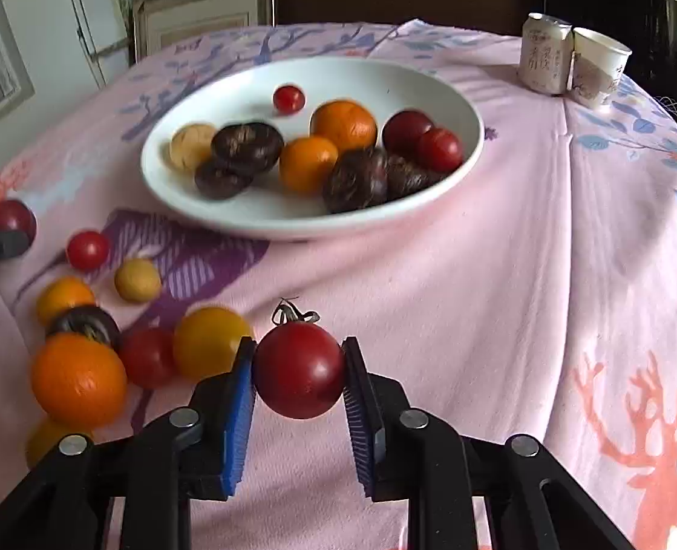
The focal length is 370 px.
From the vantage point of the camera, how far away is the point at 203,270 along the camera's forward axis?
0.684 feet

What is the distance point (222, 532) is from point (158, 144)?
262 millimetres

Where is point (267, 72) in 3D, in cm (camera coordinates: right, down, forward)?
(-6.8, -20.1, 32.7)

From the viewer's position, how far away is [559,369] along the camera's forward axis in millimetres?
150

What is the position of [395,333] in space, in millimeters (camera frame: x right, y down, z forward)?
(27, 28, 175)

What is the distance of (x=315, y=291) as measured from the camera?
19.3 cm

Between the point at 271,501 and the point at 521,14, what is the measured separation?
4.033 ft

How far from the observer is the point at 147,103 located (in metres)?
0.391

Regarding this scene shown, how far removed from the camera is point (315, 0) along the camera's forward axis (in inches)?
38.20

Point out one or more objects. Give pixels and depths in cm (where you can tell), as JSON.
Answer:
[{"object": "red cherry tomato", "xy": [300, 369], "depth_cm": 10.2}, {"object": "drink can", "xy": [546, 54], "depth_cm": 31.3}, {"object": "yellow fruit", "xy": [210, 341], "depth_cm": 14.3}, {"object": "paper cup", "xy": [597, 66]}]

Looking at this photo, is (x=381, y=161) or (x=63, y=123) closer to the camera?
(x=381, y=161)

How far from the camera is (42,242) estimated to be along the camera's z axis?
0.776ft

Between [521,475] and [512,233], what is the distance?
17.7 centimetres

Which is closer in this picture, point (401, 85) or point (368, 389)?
point (368, 389)

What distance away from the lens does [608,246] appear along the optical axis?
0.636ft

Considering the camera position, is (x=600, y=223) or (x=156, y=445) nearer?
(x=156, y=445)

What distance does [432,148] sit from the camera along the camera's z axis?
0.202m

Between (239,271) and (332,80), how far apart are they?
23.1 centimetres
